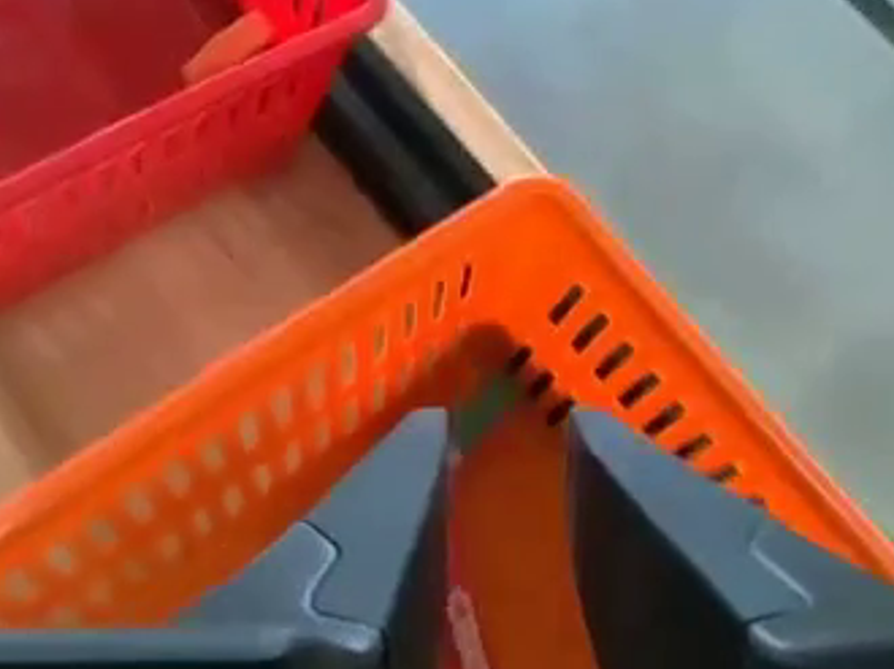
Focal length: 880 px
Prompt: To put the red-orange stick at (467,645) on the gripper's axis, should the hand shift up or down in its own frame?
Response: Down.

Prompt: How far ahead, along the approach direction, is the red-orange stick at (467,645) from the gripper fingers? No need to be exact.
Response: 0.04 meters.

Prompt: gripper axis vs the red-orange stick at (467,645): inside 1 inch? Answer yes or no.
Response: No.

